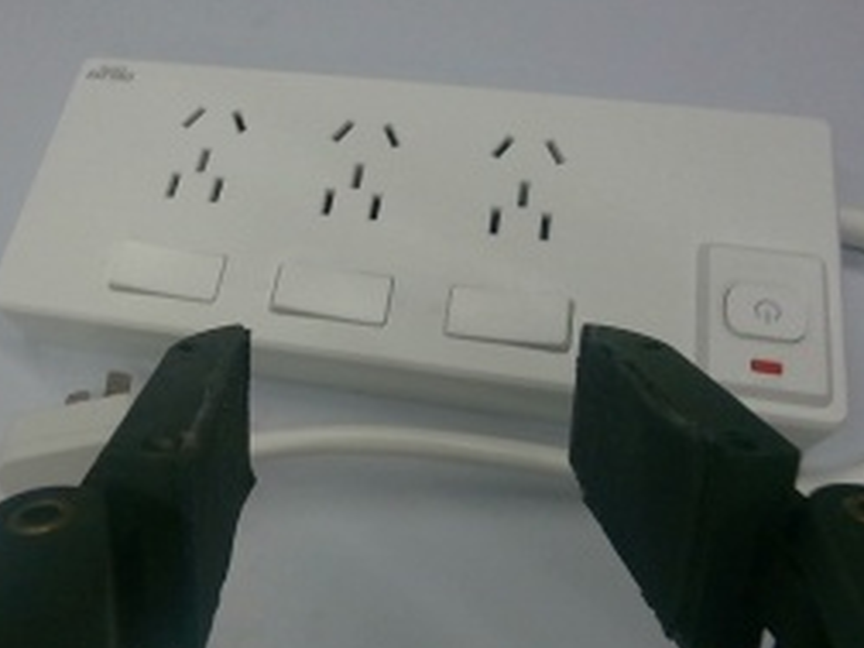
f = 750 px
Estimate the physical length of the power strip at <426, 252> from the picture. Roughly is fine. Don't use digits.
twenty-one centimetres
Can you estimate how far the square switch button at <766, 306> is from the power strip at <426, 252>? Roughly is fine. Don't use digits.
eight centimetres
